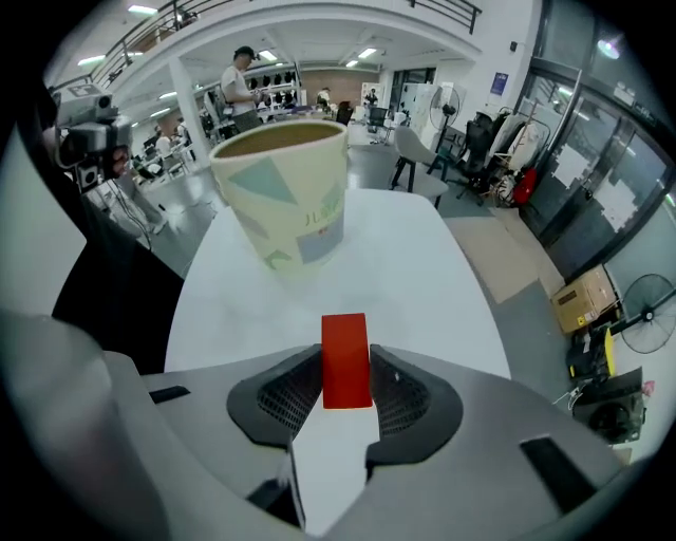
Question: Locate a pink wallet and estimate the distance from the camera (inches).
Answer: pink wallet not visible

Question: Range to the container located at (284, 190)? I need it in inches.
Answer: 5.7

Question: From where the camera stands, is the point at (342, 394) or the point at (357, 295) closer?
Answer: point at (342, 394)

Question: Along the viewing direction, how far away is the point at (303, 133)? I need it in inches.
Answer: 8.4

